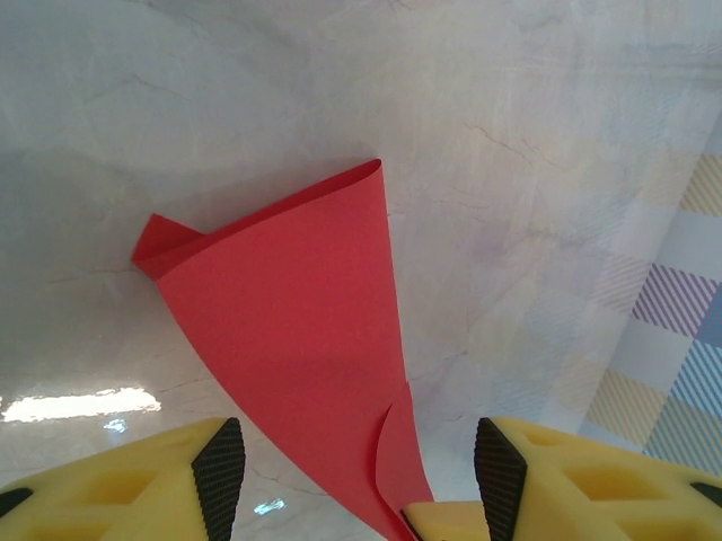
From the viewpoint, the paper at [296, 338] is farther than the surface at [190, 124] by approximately 0.041 metres.
